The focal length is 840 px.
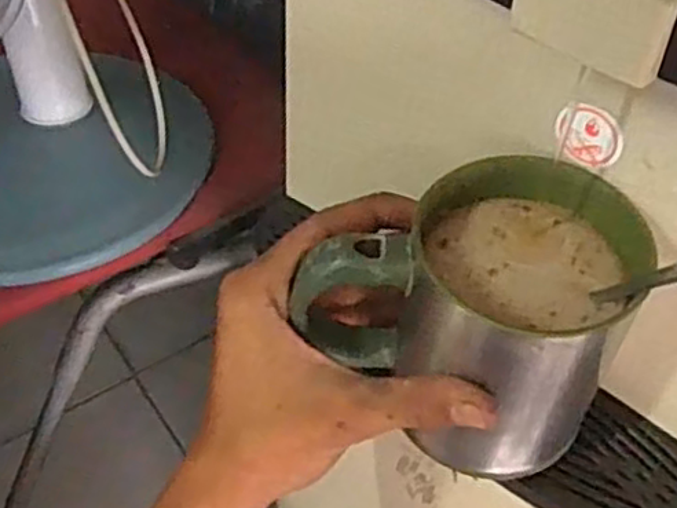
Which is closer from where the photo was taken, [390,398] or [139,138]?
[390,398]

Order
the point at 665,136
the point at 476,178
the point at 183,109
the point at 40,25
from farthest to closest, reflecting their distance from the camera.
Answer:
the point at 183,109 > the point at 40,25 > the point at 476,178 > the point at 665,136

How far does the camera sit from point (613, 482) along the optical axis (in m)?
0.366

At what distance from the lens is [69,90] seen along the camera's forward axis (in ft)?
2.178

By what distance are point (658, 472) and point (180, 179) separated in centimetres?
43.4

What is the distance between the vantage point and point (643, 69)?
24.3 cm

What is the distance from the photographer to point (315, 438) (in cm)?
32.6

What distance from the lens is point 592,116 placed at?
31.8 centimetres

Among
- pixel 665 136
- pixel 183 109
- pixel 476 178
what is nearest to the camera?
pixel 665 136

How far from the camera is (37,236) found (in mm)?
642

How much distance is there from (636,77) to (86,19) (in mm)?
492

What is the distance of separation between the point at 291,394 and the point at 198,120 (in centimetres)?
43.3

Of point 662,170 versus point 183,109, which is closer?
point 662,170

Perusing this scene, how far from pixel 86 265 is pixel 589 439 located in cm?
39.7

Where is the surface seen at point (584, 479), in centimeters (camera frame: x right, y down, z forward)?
(10.8, 9.9, 36.7)

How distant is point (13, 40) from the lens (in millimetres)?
623

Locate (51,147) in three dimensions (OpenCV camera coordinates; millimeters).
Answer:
(-231, -85, 671)

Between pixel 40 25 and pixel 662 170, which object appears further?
pixel 40 25

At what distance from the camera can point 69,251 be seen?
2.098 ft

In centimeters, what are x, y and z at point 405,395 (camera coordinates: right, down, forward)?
(2.5, 5.4, 31.6)

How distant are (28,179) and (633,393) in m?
0.485

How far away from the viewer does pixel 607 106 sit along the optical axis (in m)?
0.309

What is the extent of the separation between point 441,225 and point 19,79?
17.33 inches
